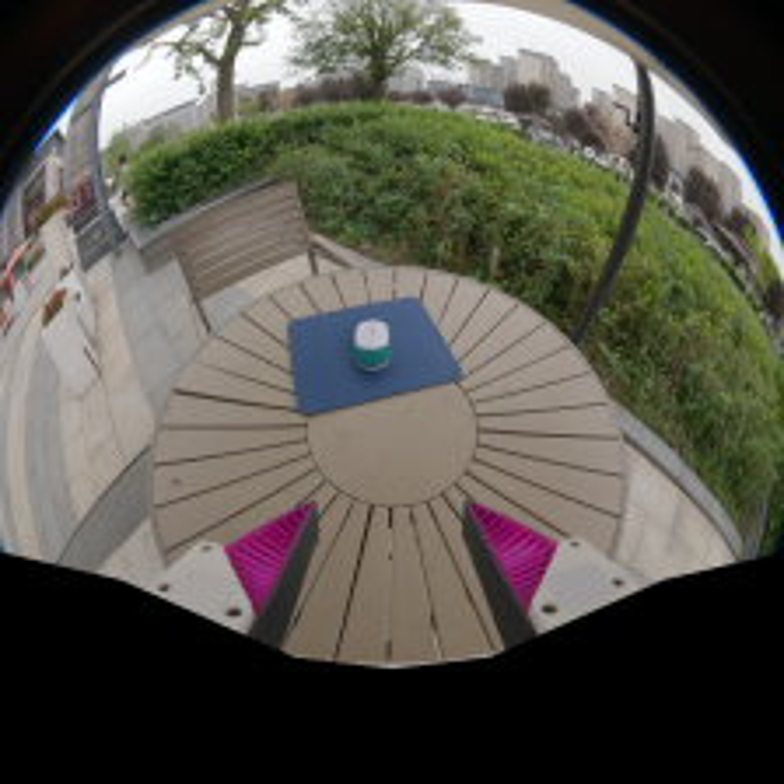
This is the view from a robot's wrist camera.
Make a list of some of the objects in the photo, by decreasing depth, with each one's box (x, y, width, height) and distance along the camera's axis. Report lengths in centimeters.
1. wooden chair: [172, 182, 178, 150]; 82.4 cm
2. blue placemat: [287, 298, 175, 118]; 46.4 cm
3. teal and white cup: [354, 322, 38, 49]; 45.5 cm

